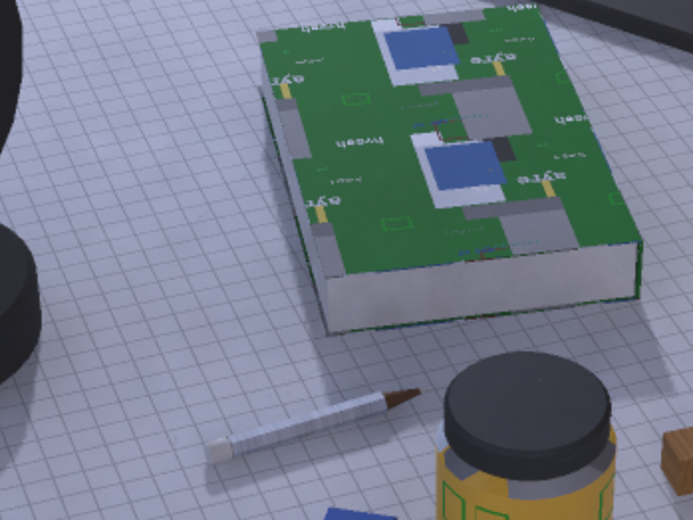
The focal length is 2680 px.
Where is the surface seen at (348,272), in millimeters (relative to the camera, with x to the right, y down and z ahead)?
(1, 6, 1212)

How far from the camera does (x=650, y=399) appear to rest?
1188 mm

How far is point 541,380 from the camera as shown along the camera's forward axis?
3.333 ft

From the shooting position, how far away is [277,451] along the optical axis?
116.4 cm

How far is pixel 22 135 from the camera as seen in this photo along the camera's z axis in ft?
4.492

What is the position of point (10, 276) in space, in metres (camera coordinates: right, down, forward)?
(-0.151, 0.008, 1.212)

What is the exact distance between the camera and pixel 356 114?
1318mm

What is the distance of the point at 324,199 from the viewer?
4.130 ft

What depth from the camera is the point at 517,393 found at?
39.74 inches

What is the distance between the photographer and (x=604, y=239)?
1.229 metres
